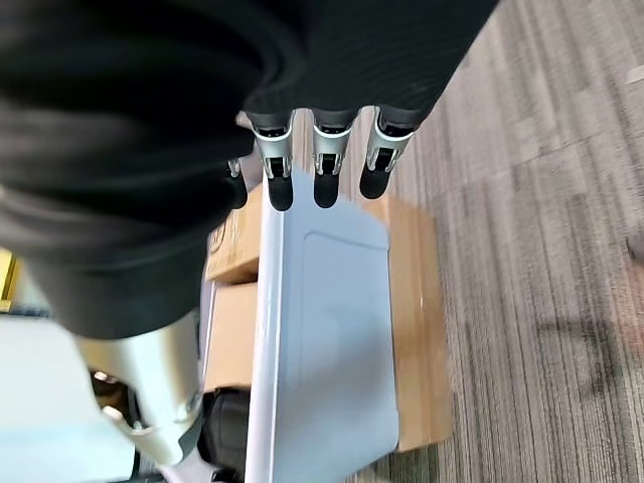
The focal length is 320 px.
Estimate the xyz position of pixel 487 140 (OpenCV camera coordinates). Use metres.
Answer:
(0.382, -0.247, 0.674)

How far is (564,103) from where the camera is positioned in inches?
23.58

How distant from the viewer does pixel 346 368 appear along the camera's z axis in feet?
1.209

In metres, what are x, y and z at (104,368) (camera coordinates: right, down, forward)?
(-0.039, 0.022, 0.062)

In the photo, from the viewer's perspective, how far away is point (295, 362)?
0.311m

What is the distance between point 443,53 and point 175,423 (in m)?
0.101

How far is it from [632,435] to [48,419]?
1.984 metres

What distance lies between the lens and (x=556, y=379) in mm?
509

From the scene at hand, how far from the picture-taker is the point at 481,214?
642 mm

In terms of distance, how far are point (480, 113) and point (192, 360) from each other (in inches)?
32.21

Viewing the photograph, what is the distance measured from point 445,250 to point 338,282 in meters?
0.392

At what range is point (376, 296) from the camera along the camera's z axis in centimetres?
43.6

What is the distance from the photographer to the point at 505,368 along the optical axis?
21.96 inches

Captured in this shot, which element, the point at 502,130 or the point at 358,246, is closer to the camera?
the point at 358,246

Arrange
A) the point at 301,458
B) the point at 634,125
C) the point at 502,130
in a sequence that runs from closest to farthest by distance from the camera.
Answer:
1. the point at 301,458
2. the point at 634,125
3. the point at 502,130

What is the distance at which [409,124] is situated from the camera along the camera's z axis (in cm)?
11.2

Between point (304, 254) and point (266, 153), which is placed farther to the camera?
point (304, 254)

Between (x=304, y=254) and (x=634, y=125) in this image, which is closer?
(x=304, y=254)

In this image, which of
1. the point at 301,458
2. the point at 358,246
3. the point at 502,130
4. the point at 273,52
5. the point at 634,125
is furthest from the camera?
the point at 502,130

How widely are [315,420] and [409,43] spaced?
13.00 inches

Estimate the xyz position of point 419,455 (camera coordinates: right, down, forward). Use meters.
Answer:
(0.219, 0.387, 0.623)

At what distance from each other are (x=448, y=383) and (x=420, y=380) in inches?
5.14

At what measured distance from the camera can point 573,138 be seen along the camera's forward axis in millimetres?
574
